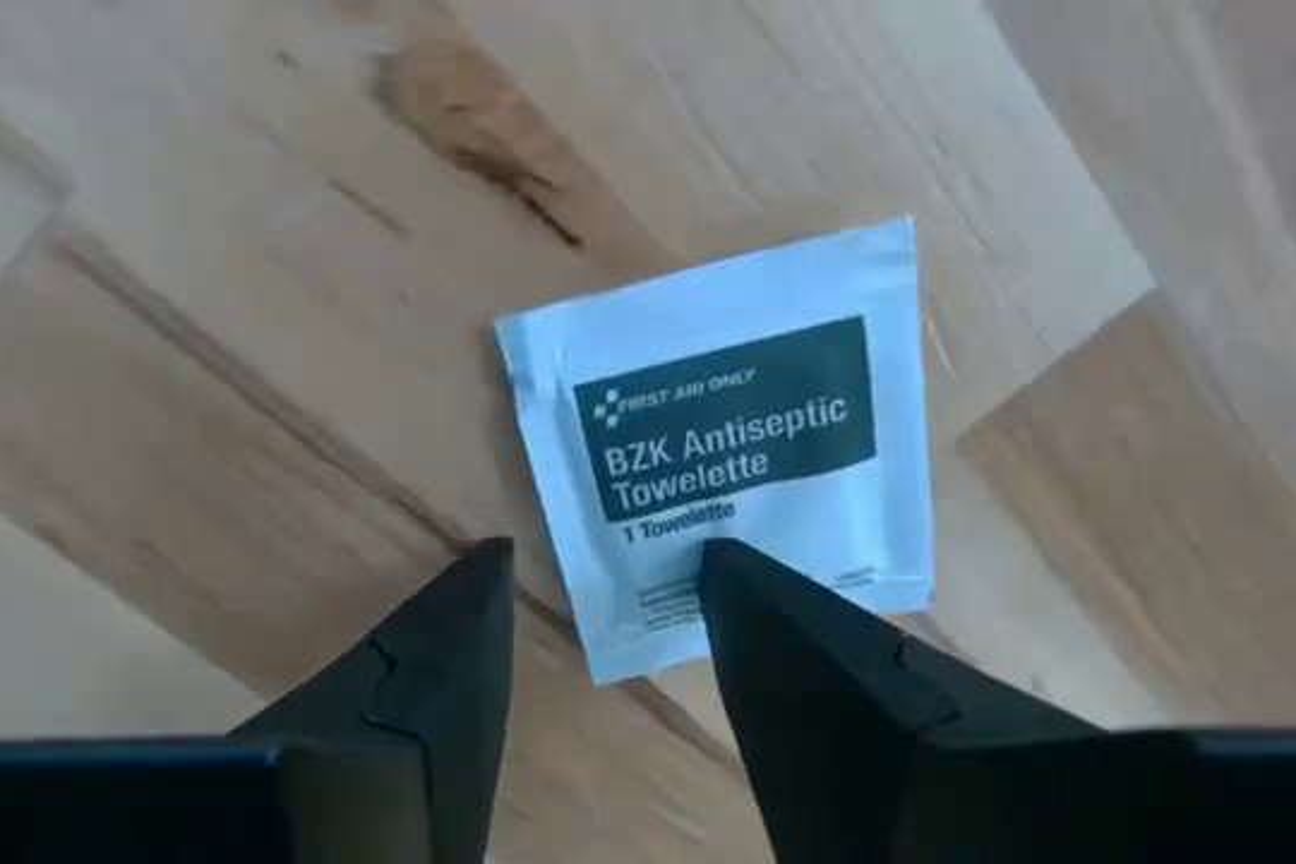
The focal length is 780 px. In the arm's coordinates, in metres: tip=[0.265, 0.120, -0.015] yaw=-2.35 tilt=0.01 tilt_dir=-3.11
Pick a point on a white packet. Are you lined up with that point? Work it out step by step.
White packet: at (721, 406)
Where the gripper would land: (619, 565)
Gap right in the picture ≈ 0.011 m
Gap up in the picture ≈ 0.025 m
Picture right, in the arm's axes = (cos(yaw), sin(yaw)) = (cos(-2.35), sin(-2.35)) = (-0.703, -0.711)
Picture up, in the arm's axes = (-sin(yaw), cos(yaw)) = (0.711, -0.703)
Move = gap right * picture right + gap up * picture up = 0.011 * (-0.703, -0.711) + 0.025 * (0.711, -0.703) = (0.010, -0.025) m
Goal = tip + move = (0.265, 0.120) + (0.010, -0.025) = (0.275, 0.095) m
Distance to move = sqrt(0.010^2 + (-0.025)^2) = 0.027 m
Lined up (within 0.02 m)? 0.027 >= 0.02, so no
